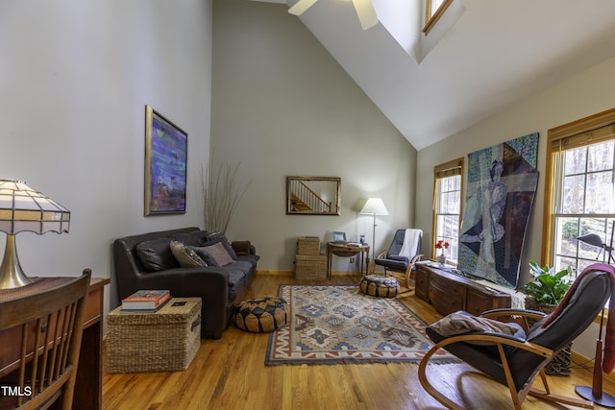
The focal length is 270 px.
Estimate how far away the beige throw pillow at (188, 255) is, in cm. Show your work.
Edge pixels: (170, 242), (207, 266)
Actual size ≈ 42.9 cm
Size in pixels = √((207 − 170)² + (266 − 242)²) = 44 px
Distance = focal length × actual size ÷ size in pixels = 270 × 42.9 ÷ 44 = 263.2 cm
